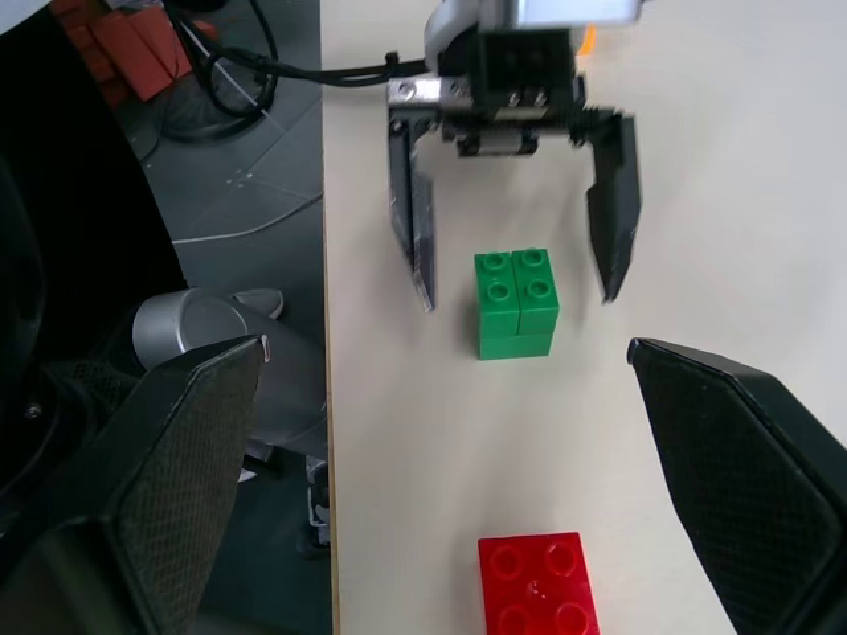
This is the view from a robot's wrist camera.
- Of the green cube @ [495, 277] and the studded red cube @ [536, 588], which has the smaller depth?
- The studded red cube.
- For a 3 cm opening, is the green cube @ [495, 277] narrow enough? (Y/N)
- Y.
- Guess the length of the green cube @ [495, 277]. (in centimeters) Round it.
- Roughly 3 cm.
